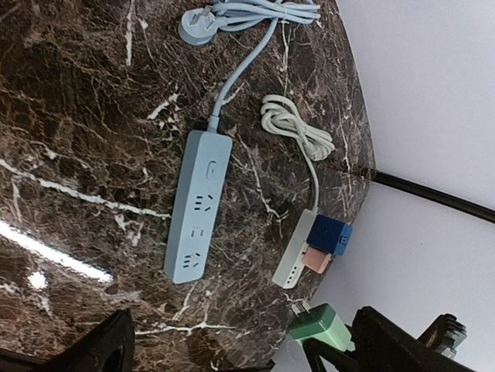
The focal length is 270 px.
The breadth of the white power strip at (206, 153) is about 0.048 metres.
Between the white power strip at (206, 153) and the plug at (320, 323), the one more in the foreground is the plug.
As the crow flies, the white power strip at (206, 153) to the plug at (320, 323) is 0.190 metres.
